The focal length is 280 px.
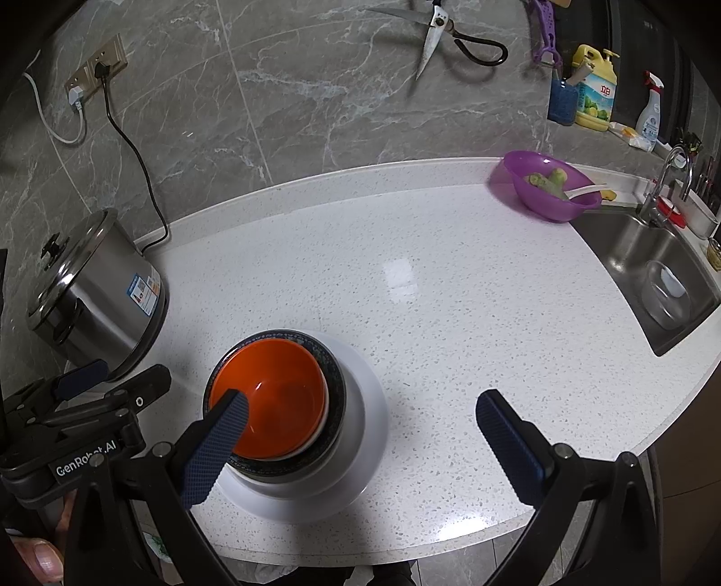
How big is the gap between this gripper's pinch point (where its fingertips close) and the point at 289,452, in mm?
124

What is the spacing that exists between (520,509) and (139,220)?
865mm

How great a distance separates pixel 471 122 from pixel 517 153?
0.448ft

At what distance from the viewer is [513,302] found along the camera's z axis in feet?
1.14

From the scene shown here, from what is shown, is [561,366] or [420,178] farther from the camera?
[420,178]

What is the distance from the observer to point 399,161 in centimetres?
48.9

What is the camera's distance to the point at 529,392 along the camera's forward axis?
0.28m

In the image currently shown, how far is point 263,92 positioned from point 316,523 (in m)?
0.62

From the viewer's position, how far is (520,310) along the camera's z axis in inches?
13.39

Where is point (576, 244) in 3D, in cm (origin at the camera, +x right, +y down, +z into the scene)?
(41.6, -12.7, 40.0)

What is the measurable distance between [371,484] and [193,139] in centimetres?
61.8

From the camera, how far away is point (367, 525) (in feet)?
0.72

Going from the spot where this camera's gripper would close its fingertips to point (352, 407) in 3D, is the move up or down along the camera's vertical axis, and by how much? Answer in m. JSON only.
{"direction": "down", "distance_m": 0.057}

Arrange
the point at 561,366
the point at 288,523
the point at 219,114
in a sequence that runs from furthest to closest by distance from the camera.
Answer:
1. the point at 219,114
2. the point at 561,366
3. the point at 288,523

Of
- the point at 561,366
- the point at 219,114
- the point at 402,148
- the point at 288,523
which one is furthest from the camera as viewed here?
the point at 402,148

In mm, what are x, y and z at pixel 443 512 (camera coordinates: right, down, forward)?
(85, 206, 218)

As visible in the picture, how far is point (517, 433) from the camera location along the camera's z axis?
0.242ft

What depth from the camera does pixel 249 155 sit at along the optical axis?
43.8 cm

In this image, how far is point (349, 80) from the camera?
349 mm

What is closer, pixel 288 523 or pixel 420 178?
pixel 288 523

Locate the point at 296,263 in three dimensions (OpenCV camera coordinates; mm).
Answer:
(-105, -79, 442)

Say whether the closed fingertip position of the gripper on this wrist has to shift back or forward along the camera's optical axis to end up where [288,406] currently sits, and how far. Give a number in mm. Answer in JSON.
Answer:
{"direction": "forward", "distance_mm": 120}

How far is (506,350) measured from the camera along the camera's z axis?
1.033 ft

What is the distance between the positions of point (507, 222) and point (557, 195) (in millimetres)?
124

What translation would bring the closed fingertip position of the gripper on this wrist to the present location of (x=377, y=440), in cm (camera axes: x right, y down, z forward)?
(1.6, 9.3, 12.6)

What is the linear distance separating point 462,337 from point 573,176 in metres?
0.49
